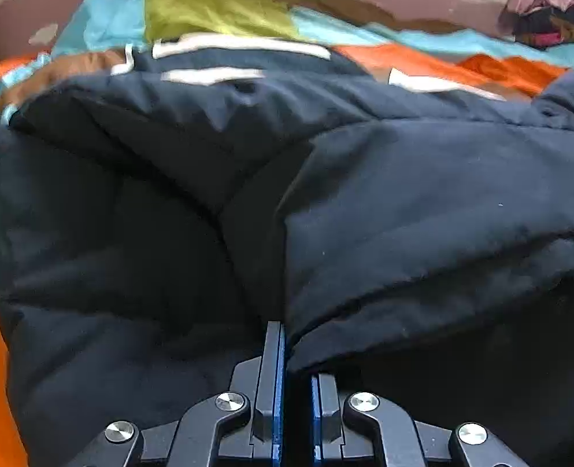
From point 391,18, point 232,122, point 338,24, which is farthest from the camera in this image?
point 391,18

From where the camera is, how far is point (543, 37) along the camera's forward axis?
0.631 m

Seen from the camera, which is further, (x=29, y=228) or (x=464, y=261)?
(x=29, y=228)

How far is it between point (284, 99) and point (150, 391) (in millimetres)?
135

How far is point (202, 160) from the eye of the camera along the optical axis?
0.159m

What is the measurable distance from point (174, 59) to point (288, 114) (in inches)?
8.94

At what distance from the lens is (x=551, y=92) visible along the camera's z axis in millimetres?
216

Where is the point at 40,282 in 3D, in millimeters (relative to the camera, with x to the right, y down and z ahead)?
(-110, 21, 130)

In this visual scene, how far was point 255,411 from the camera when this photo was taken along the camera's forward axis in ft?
0.244

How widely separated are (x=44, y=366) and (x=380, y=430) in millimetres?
127

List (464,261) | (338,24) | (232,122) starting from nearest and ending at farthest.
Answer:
(464,261) → (232,122) → (338,24)

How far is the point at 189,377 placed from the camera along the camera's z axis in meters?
0.116

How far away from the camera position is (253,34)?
52.1cm

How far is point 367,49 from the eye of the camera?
0.514 meters

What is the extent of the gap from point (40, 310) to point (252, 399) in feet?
0.355

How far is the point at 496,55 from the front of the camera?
1.767 ft

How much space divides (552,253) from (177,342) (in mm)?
146

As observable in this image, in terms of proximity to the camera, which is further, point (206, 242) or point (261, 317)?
point (206, 242)

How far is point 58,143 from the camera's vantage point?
0.166 metres

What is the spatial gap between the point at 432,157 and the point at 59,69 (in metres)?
0.407

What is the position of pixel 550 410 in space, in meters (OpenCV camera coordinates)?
(0.101, 0.067, 0.095)

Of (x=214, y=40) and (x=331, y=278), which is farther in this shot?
(x=214, y=40)

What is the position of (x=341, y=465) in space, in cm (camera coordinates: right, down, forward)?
(1.2, 5.0, 6.4)
